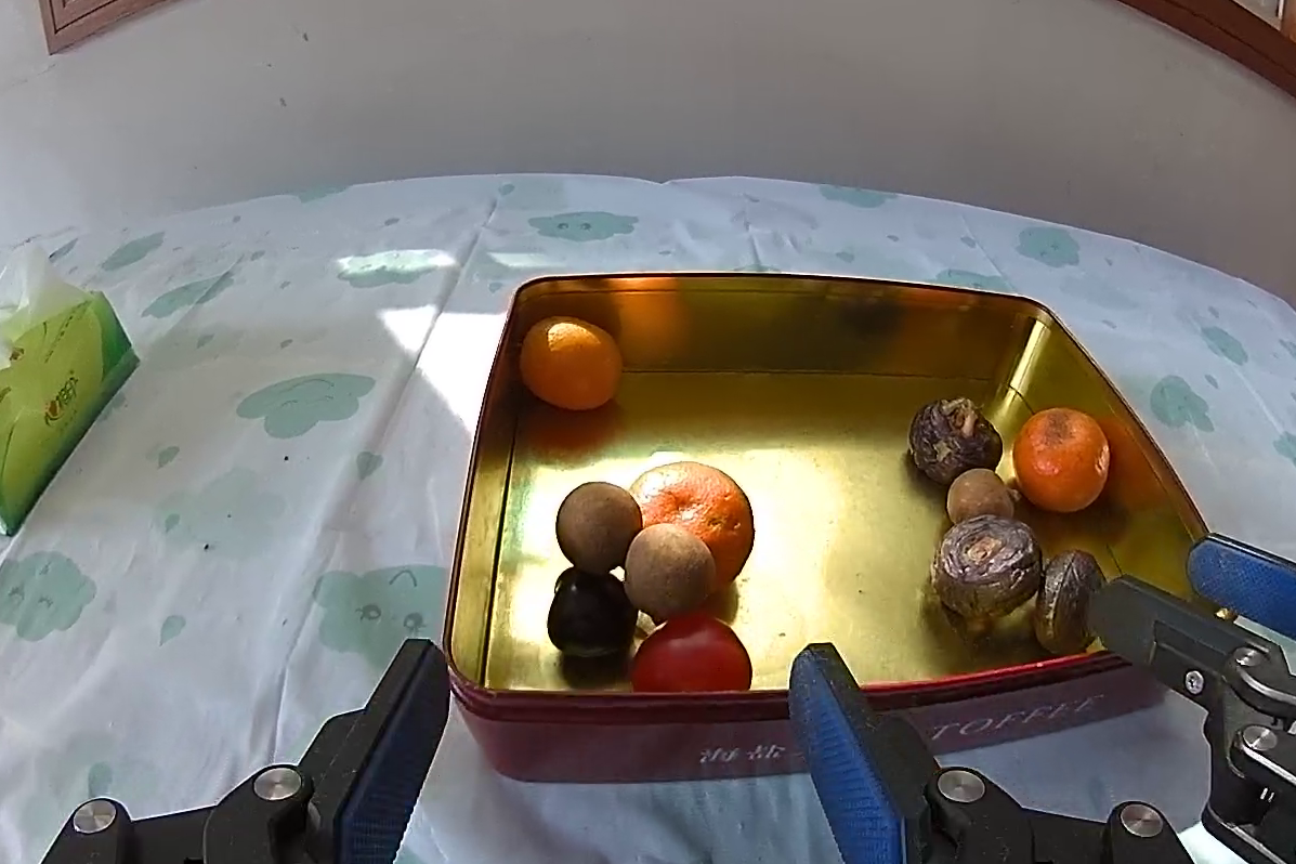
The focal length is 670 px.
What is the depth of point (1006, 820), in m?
0.064
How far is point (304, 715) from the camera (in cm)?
17.6
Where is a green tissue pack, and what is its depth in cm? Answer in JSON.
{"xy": [56, 382], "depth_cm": 24.3}
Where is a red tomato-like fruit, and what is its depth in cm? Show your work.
Position in the image: (694, 651)
Endpoints: (637, 652), (746, 652)
Apparent size = 746 - 637 = 109 px
Actual size ~ 2.8 cm
Distance = focal length * actual size / apparent size = 670 * 2.8 / 109 = 17.2 cm
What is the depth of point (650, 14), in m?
0.468
